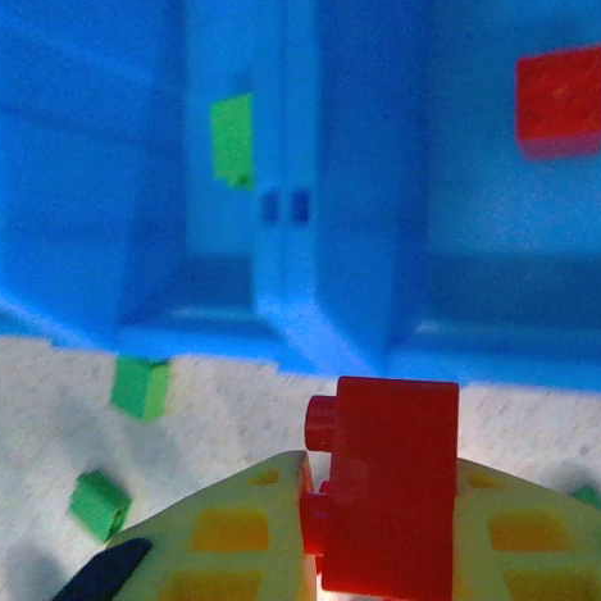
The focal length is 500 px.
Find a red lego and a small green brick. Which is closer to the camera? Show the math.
Red lego: at (559, 85), depth ≈ 18.4 cm
Small green brick: at (98, 505), depth ≈ 33.7 cm
Depths: 18.4 < 33.7
Closer to the camera: red lego
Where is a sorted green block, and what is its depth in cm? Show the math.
Location: (232, 119)
Edge pixels: (231, 99), (234, 186)
Span in the image = √((234 − 231)² + (186 − 99)²) = 87 px
True span ≈ 4.2 cm
Distance = focal length × true span ÷ span in the image = 500 × 4.2 ÷ 87 = 24.1 cm
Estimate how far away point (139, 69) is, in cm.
26.8
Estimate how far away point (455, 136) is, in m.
0.24
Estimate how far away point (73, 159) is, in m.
0.24
